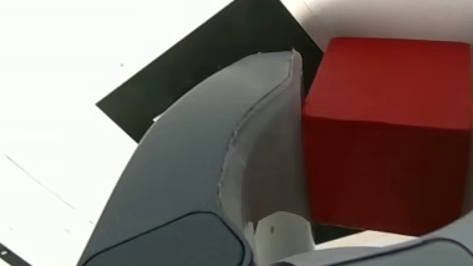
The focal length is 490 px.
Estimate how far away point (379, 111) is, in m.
0.114
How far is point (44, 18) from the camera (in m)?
0.175
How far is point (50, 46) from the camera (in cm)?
18.3
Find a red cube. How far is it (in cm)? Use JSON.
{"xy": [392, 132], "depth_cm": 11.1}
